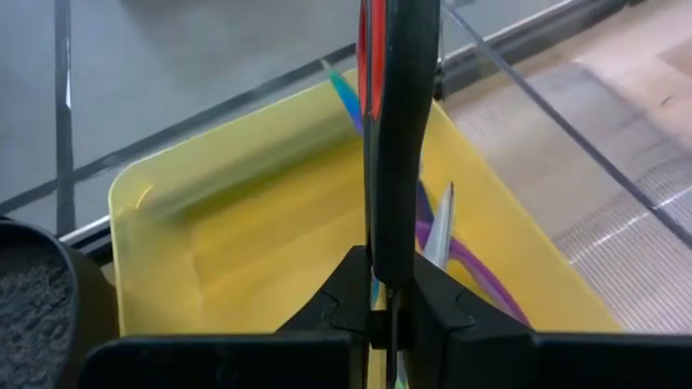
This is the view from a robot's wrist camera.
Point x=217, y=305 is how far from point x=563, y=40 in cm? Tell me briefly.
~34.3 cm
Point x=415, y=283 is how far from point x=285, y=131 in cm? Tell me briefly.
~16.0 cm
Point x=18, y=298 is how far from point x=643, y=68 in cm? Tell me briefly.
~41.2 cm
Please tell me the depth of point x=18, y=298 as seen from the camera. (Unit: cm) Tell me briefly.
I'd say 13.9 cm.
what depth is point x=285, y=131 at
(Unit: cm) Tell me briefly.
Roughly 21.7 cm from the viewpoint.
What's the distance from my viewpoint to point x=563, y=40 in cm? Tell me briefly.
I'd estimate 29.6 cm.
Depth reading at point x=599, y=222 in cm? Tell me briefly.
Estimated at 21.4 cm.
